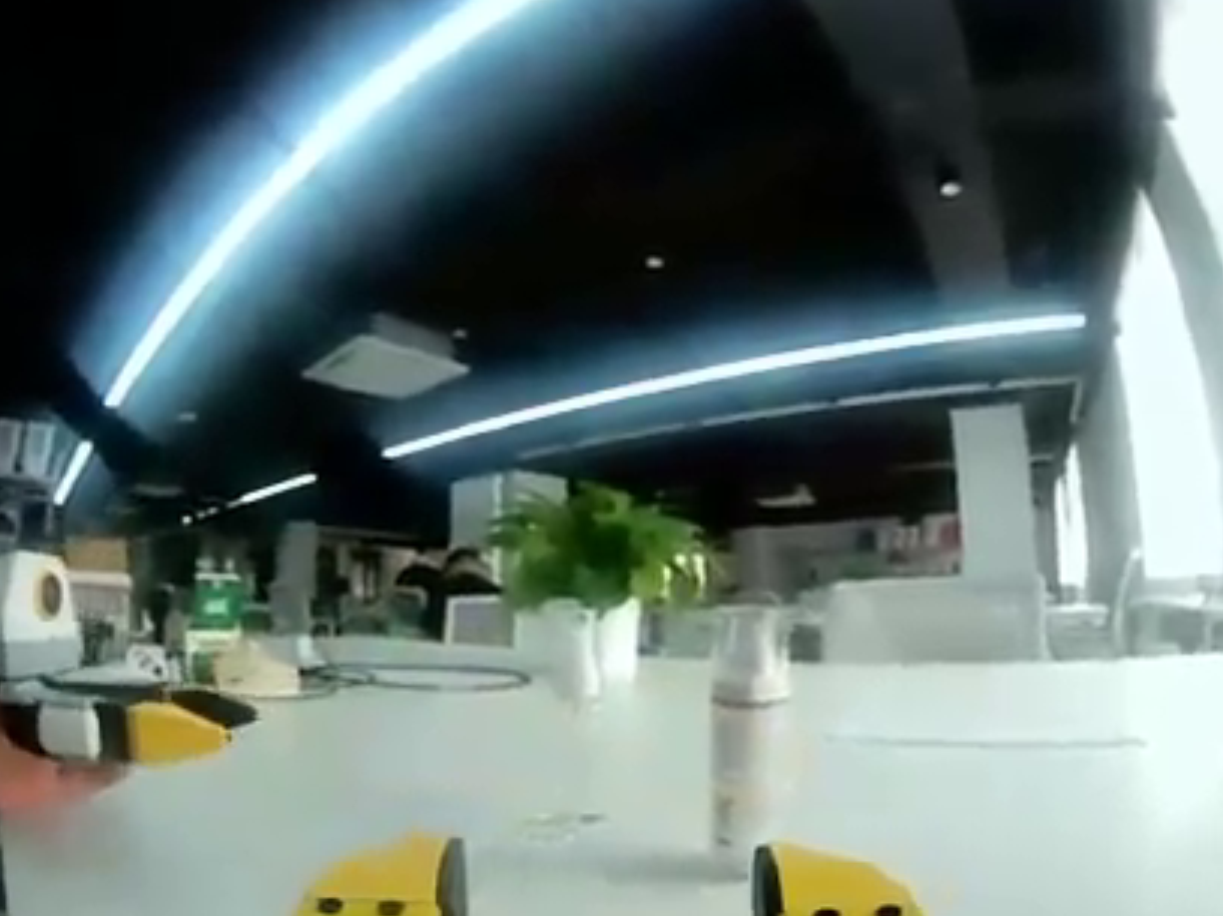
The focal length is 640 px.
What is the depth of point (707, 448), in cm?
543.0
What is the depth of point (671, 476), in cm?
553.6
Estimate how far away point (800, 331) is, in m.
3.68
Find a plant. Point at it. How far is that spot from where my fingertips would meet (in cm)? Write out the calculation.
Where the fingertips would meet: at (684, 810), depth ≈ 12.8 cm
Plant: at (593, 548), depth ≈ 96.4 cm
Forward = object depth - fingertip depth = 96.4 - 12.8 = 83.6 cm
Right of the fingertips ≈ -6.8 cm
Down from the fingertips ≈ -5.8 cm
Straight-line distance = √(forward² + right² + down²) = √(83.6² + (-6.8)² + (-5.8)²) = 84.1 cm
